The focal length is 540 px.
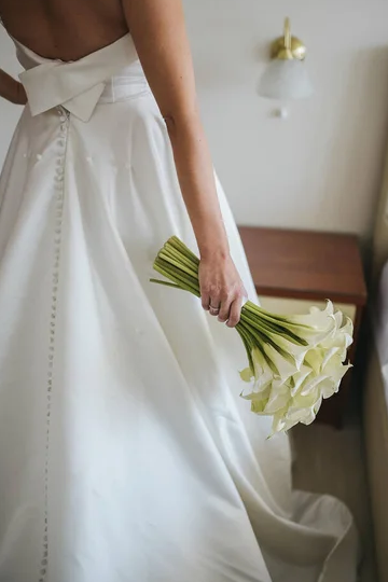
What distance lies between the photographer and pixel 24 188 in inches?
40.5

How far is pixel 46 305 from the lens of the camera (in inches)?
39.0

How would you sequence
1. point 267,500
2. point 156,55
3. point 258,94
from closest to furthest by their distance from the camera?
point 156,55 → point 267,500 → point 258,94

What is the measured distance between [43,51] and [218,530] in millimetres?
974

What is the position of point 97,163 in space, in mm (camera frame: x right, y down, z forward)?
(-178, -236, 994)

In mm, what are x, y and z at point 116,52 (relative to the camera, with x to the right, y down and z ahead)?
(-131, -406, 912)

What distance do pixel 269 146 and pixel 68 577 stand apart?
134 cm

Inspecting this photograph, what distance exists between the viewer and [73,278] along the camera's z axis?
3.18 ft

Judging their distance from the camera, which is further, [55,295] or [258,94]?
[258,94]

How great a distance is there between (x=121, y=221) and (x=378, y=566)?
0.99 meters

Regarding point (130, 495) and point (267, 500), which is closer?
point (130, 495)

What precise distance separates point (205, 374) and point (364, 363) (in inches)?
36.8

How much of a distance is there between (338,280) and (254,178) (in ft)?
1.54

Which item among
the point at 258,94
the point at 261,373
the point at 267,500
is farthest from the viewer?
the point at 258,94

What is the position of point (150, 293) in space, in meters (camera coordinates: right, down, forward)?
(-0.09, 0.01, 1.07)

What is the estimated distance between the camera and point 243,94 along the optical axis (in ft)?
5.52

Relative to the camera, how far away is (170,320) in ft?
3.54

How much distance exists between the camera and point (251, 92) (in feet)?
5.50

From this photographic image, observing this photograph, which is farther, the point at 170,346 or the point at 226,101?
the point at 226,101

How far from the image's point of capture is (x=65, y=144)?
1000 mm

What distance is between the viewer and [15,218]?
1056mm

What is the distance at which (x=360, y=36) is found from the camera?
155 cm

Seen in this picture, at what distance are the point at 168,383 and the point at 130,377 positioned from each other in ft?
0.24
